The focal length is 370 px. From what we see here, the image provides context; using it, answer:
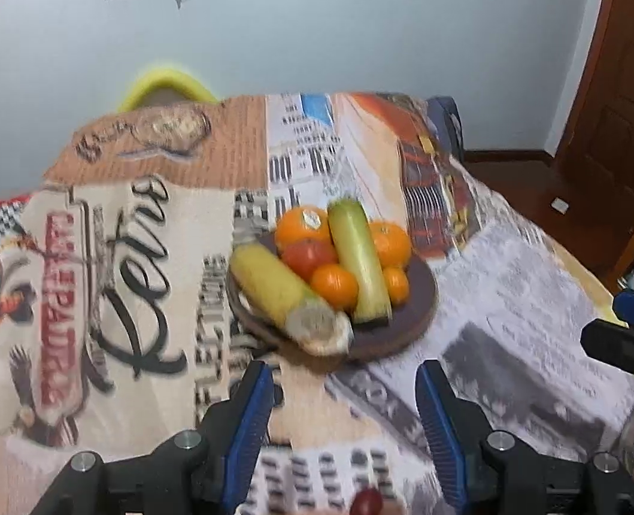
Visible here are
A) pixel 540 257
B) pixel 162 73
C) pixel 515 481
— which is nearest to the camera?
pixel 515 481

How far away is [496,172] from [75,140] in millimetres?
1902

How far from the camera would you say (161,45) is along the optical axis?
1029 millimetres

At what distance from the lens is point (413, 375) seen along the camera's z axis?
27.6cm

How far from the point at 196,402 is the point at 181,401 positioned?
12 millimetres

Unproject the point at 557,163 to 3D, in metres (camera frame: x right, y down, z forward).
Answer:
(1.466, -0.608, 1.874)

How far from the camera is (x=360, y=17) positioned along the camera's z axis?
116.9 centimetres

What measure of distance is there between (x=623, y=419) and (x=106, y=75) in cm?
151.1

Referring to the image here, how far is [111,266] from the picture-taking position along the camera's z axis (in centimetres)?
32.5

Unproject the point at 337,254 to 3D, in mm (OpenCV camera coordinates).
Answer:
(17, -3, 315)

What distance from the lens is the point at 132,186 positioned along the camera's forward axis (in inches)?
16.58

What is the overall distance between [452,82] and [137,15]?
4.384ft

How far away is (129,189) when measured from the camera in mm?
419

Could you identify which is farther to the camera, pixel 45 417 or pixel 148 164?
pixel 148 164

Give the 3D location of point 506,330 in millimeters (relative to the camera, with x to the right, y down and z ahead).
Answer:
(178, 68, 310)

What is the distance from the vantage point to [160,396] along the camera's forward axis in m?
0.250

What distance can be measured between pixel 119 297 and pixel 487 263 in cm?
38.2

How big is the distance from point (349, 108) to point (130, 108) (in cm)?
91.6

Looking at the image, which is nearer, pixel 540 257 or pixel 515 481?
pixel 515 481

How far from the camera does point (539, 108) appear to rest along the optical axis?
1.725 metres

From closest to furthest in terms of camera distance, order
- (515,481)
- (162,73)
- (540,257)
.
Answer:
(515,481) < (540,257) < (162,73)

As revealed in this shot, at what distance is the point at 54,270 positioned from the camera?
0.316 m

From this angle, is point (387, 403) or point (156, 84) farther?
point (156, 84)
